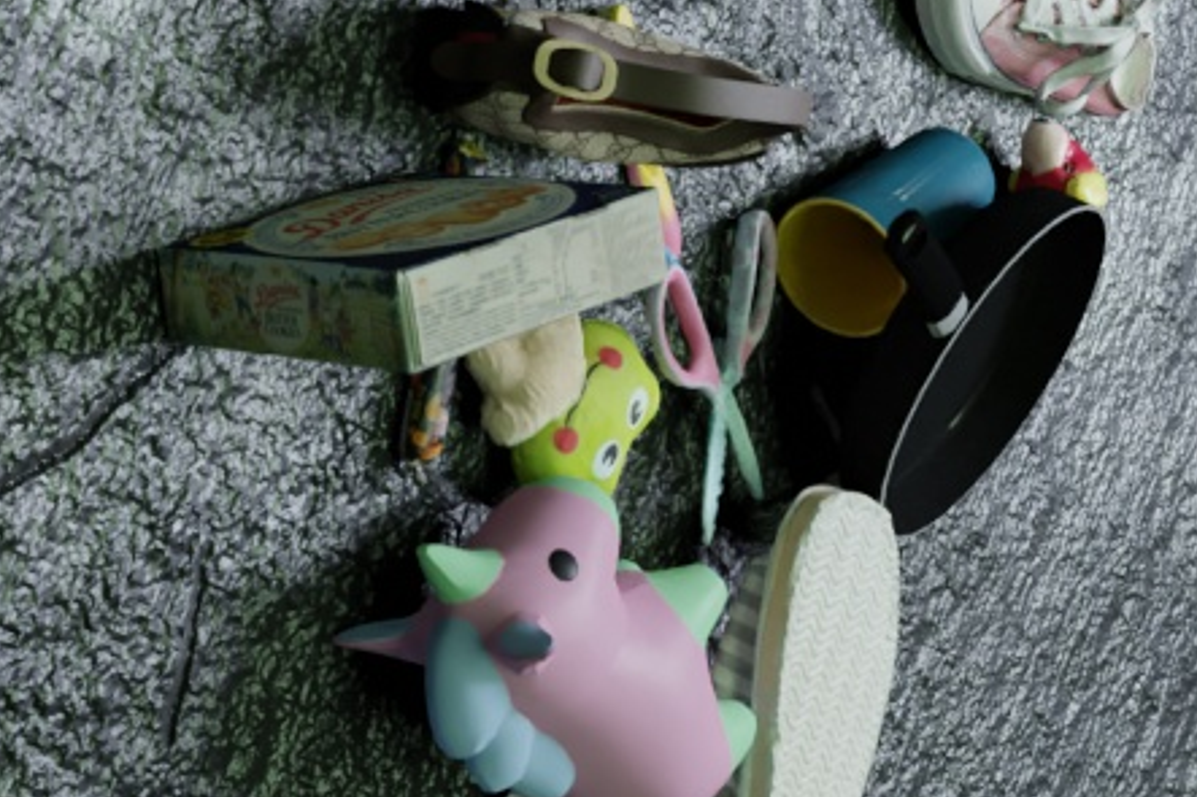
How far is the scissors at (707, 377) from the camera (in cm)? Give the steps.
Edge pixels: (751, 209), (751, 503)
Real size parallel to the image plane ≈ 14.5 cm
Apparent size = 503 − 209 = 294 px
Focal length ≈ 2480 px
Depth = focal length × real size / apparent size = 2480 × 14.5 / 294 = 122.3 cm
